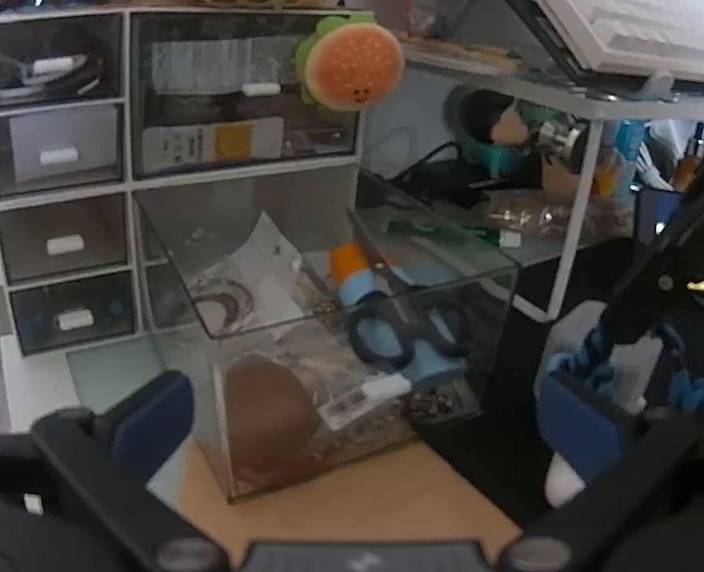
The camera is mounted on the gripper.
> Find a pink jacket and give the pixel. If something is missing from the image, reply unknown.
unknown
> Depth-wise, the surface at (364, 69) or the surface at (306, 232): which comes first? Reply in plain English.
The surface at (364, 69).
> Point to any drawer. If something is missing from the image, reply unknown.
(337, 313)
